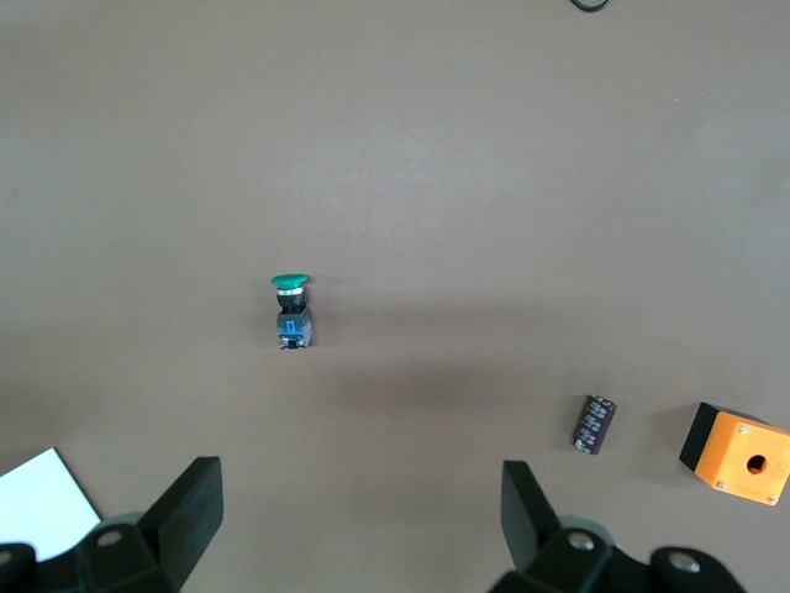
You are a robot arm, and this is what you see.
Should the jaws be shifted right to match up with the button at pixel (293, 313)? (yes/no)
no
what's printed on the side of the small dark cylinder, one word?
Text
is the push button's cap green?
Yes, the cap is green.
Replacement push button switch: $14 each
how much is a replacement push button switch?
$14 each
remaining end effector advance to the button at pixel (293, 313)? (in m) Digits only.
0.353
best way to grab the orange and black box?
Close the jaws across two opposite sides of the box and keep clear of the hole in its face.
